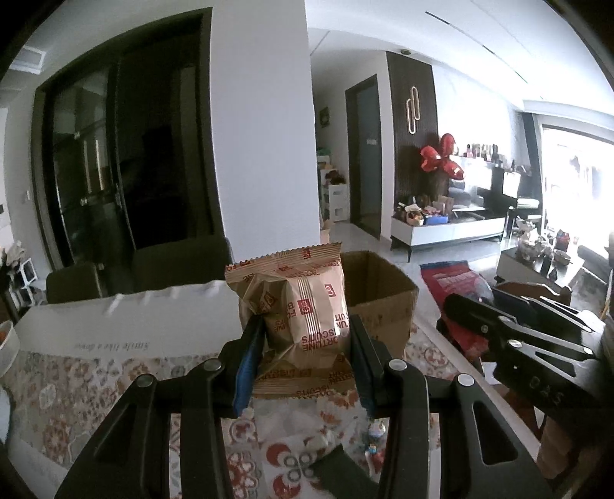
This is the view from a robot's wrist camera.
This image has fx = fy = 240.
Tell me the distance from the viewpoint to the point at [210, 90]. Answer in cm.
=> 99.0 centimetres.
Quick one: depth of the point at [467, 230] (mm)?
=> 2330 millimetres.
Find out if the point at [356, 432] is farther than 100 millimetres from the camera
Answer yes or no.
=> Yes.
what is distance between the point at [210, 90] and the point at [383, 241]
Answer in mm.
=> 2417 millimetres.
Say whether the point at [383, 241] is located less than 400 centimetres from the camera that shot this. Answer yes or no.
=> Yes.
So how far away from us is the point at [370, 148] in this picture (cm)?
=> 276.5 centimetres.
